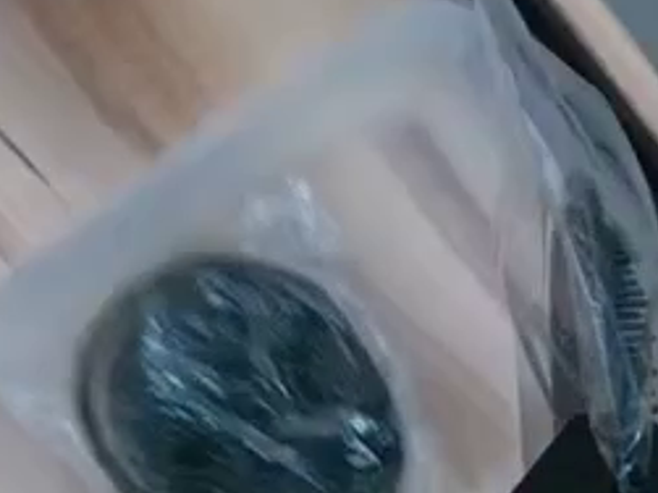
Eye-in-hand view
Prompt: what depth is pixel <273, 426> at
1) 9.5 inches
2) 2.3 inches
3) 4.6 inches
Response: 1

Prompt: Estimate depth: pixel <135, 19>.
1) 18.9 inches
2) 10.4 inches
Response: 2

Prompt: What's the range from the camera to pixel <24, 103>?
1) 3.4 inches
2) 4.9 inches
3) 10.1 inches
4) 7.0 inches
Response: 3

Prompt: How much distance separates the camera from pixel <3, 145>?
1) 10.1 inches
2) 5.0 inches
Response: 1

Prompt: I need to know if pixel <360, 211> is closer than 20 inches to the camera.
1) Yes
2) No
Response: 1

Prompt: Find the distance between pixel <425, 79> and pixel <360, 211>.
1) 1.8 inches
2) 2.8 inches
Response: 1

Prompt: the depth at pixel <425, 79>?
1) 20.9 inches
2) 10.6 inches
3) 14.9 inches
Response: 2

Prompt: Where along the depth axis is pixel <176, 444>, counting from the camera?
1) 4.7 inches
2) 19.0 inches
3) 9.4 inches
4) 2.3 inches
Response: 3

